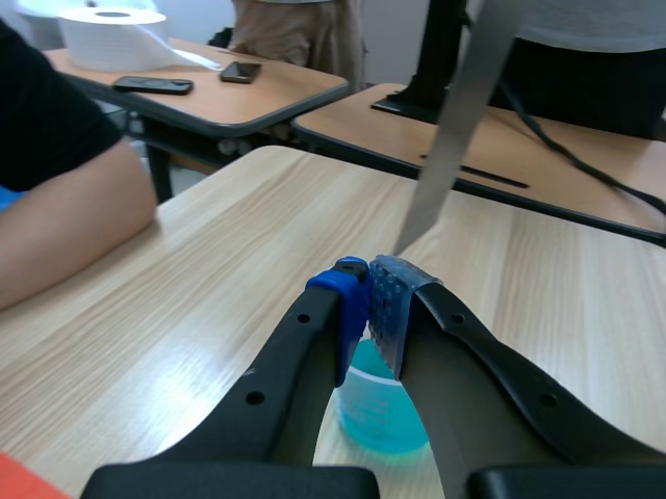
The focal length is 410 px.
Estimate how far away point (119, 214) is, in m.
0.42
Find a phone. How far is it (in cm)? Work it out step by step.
Position in the image: (128, 83)
Opposite edges: (113, 82), (192, 88)
Span in pixels = √((192 − 113)² + (88 − 82)²) = 79 px
Real span ≈ 16.3 cm
Distance from the camera = focal length × real span ÷ span in pixels = 410 × 16.3 ÷ 79 = 84.6 cm
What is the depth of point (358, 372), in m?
0.22
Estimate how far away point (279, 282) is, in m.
0.41
